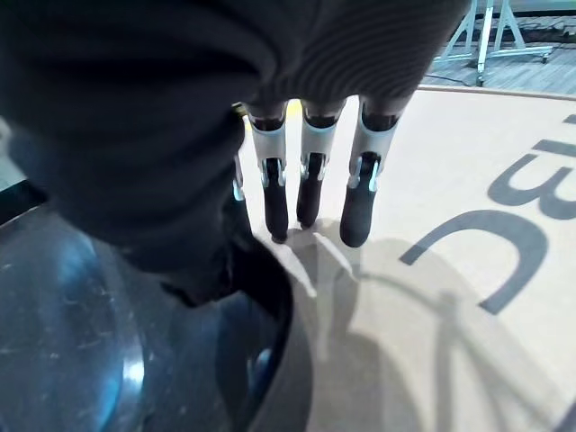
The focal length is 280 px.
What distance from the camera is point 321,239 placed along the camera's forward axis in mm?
166

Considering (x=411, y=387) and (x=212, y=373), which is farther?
(x=212, y=373)

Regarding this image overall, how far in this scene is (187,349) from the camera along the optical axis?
0.424 ft

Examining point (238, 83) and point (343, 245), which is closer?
point (238, 83)

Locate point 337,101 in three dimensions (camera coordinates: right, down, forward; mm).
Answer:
(19, -38, 85)

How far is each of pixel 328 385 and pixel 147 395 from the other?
0.08 metres

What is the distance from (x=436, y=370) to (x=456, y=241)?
8.8 centimetres

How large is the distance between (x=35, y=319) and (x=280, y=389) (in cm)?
16.8

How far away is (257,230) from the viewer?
0.581 ft

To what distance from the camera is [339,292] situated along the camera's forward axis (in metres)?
0.14

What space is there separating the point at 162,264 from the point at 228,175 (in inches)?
1.31

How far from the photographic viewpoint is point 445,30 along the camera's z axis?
2.50 inches

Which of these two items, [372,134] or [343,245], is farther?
[343,245]

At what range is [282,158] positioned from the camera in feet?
0.43

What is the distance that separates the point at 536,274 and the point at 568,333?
41mm

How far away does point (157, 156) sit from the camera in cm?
5.6

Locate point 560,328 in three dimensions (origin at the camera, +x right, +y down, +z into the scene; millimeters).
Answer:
(106, 37, 104)

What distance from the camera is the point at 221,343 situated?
0.12m

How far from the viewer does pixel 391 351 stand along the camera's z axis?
107 mm

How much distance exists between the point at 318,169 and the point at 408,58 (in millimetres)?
74

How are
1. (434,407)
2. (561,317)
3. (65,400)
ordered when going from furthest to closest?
(65,400), (561,317), (434,407)

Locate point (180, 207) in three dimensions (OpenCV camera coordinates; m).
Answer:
(-0.022, -0.005, 0.068)

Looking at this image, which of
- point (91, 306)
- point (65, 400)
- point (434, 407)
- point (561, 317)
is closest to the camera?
point (434, 407)
